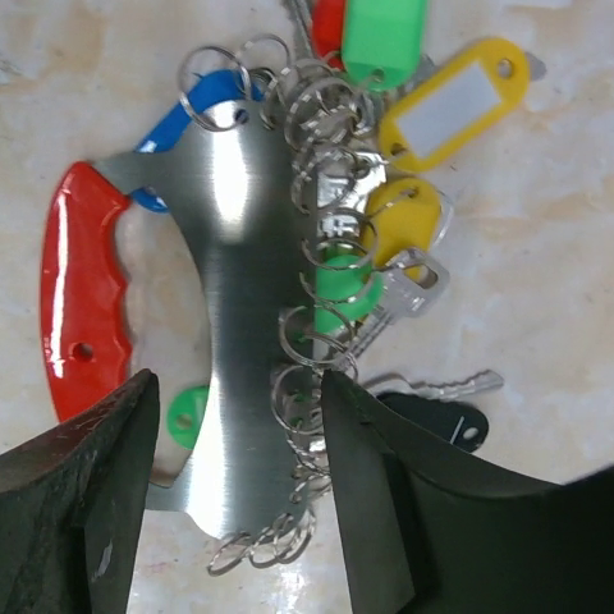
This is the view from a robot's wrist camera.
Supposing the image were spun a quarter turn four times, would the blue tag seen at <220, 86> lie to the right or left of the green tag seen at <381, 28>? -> left
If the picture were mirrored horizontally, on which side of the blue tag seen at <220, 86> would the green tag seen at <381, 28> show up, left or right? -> left
